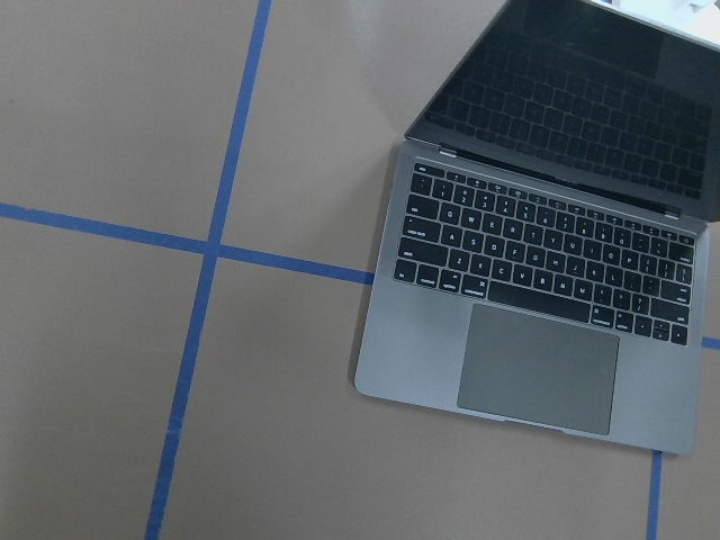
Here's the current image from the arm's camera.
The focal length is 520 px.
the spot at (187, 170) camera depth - 40.9 cm
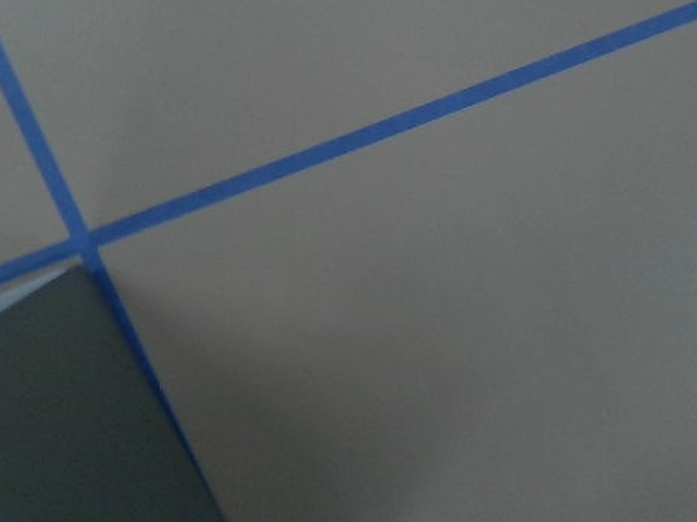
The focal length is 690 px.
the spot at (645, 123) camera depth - 38.1 cm
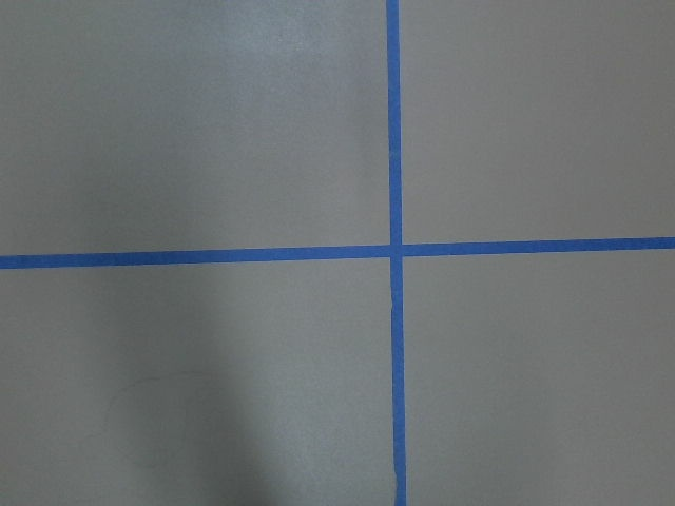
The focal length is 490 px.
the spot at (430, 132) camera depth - 38.3 cm
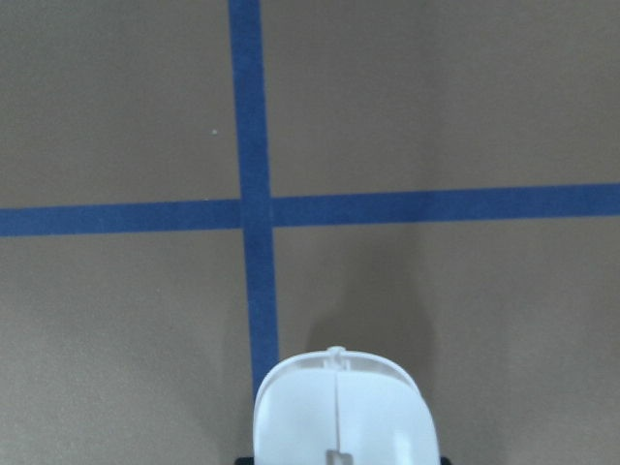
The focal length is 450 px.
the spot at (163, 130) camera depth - 15.9 cm
